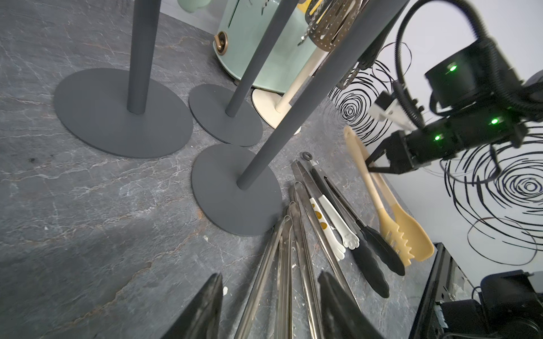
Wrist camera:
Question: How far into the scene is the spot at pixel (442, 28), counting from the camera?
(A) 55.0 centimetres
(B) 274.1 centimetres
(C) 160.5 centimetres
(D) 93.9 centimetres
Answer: (A)

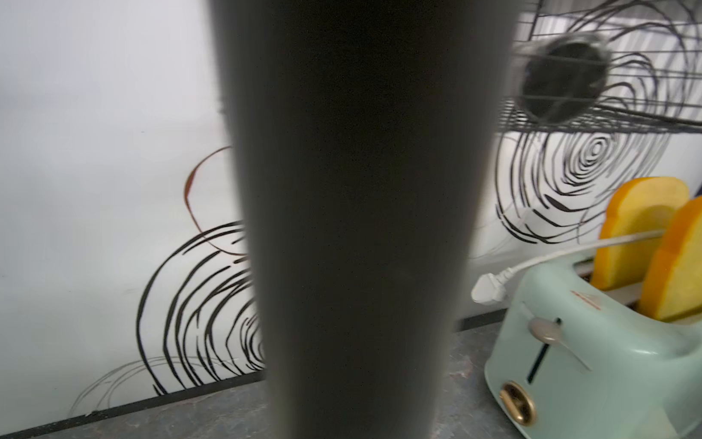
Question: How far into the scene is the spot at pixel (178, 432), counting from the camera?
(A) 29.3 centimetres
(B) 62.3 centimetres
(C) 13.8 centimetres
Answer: (A)

